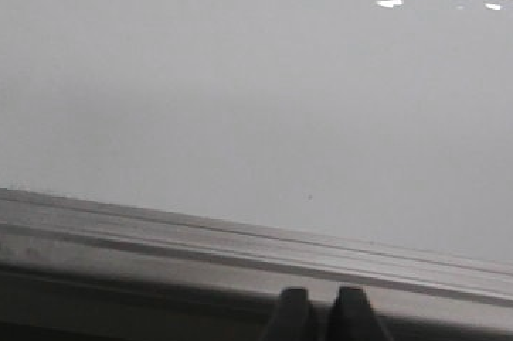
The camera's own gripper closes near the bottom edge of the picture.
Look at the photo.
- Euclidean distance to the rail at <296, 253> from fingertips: 0.07 meters
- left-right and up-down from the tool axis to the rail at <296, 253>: 0.01 meters to the left, 0.02 meters down
